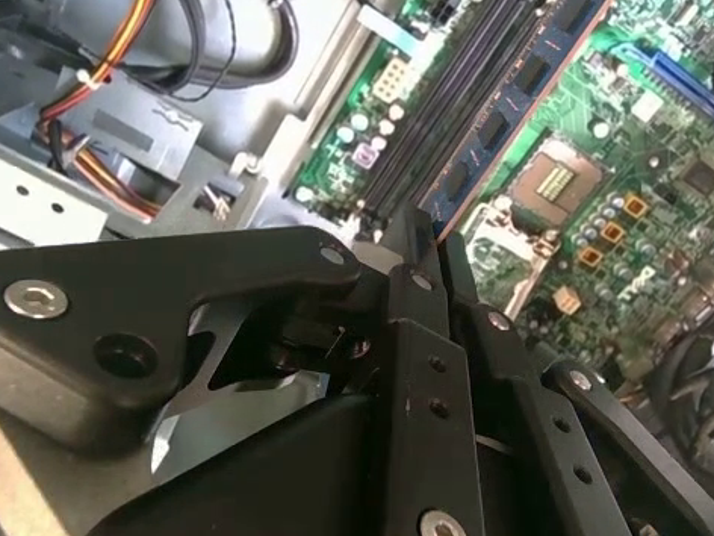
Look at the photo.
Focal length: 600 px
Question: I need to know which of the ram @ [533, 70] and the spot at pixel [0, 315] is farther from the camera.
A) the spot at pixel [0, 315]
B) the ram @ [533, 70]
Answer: B

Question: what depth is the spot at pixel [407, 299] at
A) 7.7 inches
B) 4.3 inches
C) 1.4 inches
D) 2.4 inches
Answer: B

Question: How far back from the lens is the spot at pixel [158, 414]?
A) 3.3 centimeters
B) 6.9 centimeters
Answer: B

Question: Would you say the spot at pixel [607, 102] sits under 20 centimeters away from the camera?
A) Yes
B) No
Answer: B

